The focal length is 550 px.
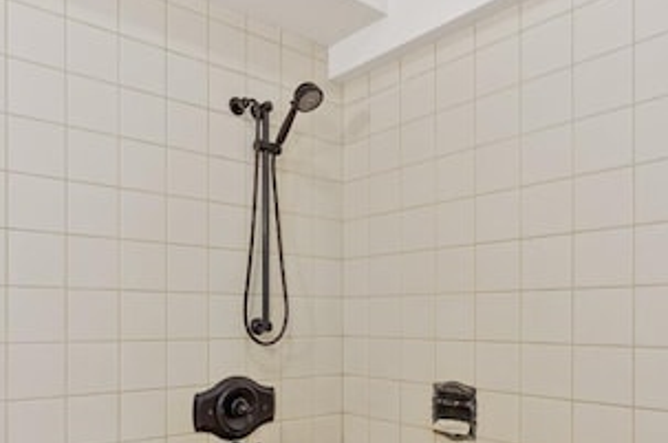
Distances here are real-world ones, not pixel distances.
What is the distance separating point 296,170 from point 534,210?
81 centimetres

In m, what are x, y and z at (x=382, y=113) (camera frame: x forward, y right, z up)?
(2.01, 0.16, 0.35)

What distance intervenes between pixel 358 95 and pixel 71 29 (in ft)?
3.20

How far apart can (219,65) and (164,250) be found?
2.05 feet

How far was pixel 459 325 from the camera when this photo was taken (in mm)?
1650

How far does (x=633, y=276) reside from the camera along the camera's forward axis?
4.37 feet

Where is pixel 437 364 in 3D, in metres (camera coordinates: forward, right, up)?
(1.69, 0.32, -0.46)

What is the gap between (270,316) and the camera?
5.93 feet

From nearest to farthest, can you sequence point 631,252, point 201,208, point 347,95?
1. point 631,252
2. point 201,208
3. point 347,95

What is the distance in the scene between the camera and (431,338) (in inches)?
67.7

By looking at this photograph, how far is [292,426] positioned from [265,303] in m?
0.45

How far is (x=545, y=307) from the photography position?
4.81 ft

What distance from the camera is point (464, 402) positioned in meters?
1.59

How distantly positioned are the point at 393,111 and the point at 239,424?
1162mm

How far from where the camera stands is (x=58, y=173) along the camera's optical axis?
1.45 m

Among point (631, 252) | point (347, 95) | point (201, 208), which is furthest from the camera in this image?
point (347, 95)

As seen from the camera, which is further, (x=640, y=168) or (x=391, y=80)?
(x=391, y=80)

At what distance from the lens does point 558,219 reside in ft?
4.87

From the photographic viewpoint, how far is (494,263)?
1.60 m

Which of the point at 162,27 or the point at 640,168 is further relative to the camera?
the point at 162,27

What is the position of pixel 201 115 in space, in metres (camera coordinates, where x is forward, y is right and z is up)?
(1.77, -0.42, 0.31)

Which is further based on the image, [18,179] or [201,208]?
[201,208]

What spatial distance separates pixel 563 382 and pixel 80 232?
52.4 inches
